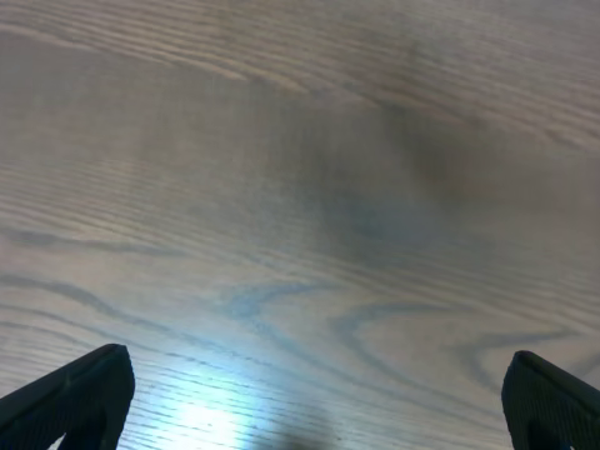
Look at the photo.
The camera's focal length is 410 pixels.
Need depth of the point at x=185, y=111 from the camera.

15.8 inches.

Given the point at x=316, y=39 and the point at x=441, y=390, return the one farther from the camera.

The point at x=316, y=39.

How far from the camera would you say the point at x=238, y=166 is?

15.3 inches.

